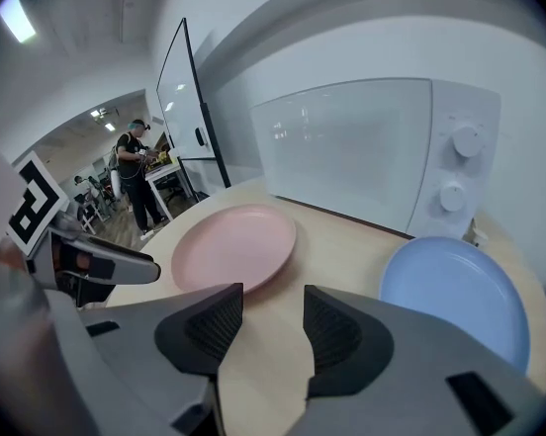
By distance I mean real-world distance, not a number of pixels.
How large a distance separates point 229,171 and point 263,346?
155.9 cm

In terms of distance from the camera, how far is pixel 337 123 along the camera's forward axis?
0.204m

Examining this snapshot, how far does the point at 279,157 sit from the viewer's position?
1.105ft

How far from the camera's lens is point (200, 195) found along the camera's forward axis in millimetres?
2693

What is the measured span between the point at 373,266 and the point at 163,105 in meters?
2.110

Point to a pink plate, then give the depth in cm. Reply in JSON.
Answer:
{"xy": [236, 243], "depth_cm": 30.0}

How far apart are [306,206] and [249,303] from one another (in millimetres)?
263

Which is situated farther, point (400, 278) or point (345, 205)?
point (345, 205)

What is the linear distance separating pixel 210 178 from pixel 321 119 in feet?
6.740

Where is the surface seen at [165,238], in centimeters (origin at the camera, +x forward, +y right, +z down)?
(37.8, -31.0, 6.1)

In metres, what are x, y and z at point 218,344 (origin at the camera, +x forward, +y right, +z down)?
(0.066, -0.031, 0.070)

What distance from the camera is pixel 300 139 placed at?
272 millimetres

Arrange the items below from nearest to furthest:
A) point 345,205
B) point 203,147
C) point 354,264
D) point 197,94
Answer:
1. point 354,264
2. point 345,205
3. point 197,94
4. point 203,147

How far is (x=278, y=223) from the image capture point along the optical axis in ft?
1.008

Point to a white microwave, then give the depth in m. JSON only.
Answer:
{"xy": [378, 154], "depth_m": 0.187}

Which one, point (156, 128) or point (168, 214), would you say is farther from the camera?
point (156, 128)

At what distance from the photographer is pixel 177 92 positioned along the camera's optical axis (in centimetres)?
78.2

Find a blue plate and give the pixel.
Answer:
(458, 296)

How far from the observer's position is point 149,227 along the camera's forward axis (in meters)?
2.083

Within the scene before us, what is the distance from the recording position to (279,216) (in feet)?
1.032
